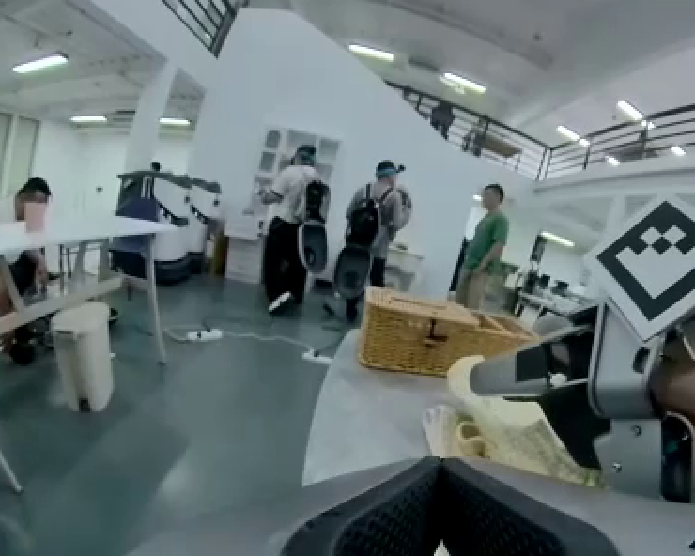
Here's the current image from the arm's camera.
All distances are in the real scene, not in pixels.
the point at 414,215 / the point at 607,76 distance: 4.63 metres
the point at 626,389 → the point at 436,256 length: 3.97 metres
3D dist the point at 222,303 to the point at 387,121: 2.93 metres
